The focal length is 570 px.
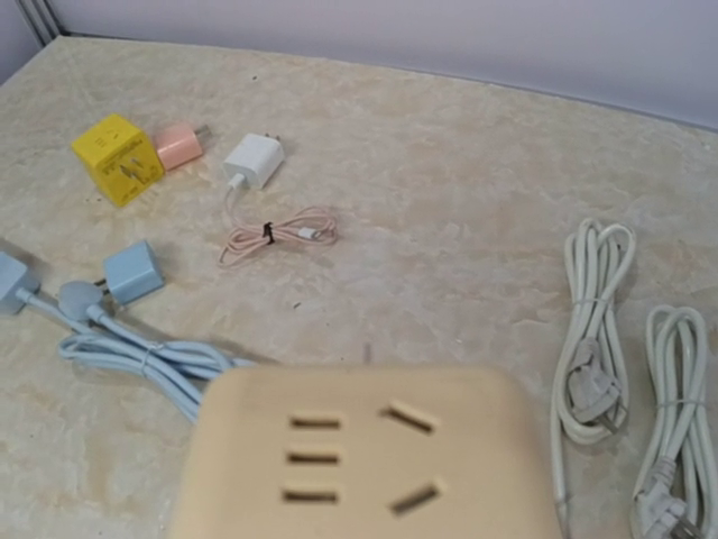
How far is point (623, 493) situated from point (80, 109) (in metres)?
0.705

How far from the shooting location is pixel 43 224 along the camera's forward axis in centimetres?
54.8

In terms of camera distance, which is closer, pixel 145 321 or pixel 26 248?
pixel 145 321

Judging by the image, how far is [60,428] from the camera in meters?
0.405

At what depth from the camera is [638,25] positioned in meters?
0.475

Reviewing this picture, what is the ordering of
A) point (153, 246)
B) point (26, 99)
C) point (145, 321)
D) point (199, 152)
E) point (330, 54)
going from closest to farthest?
point (145, 321) < point (153, 246) < point (199, 152) < point (330, 54) < point (26, 99)

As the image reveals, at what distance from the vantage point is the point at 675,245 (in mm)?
425

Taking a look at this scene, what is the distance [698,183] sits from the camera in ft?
1.505

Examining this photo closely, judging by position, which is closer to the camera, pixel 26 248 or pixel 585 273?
pixel 585 273

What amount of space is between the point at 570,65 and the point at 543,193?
0.548 ft

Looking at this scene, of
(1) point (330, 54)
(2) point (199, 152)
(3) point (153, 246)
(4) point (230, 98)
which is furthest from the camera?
(1) point (330, 54)

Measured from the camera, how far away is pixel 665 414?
1.083 feet

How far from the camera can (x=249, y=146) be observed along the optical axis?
525 mm

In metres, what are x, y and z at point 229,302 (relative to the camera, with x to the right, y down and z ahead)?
(-0.100, 0.026, 0.454)

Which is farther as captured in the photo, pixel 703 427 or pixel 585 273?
pixel 585 273

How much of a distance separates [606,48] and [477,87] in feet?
0.447

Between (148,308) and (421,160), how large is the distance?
0.275m

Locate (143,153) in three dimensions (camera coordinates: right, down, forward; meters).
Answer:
(-0.202, -0.112, 0.527)

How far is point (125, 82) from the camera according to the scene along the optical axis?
27.03 inches

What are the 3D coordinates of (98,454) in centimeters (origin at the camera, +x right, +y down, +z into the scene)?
(-18.7, 13.5, 38.9)

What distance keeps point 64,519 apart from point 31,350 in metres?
0.158

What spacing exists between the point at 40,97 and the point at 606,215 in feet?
2.345

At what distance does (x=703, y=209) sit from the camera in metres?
0.442
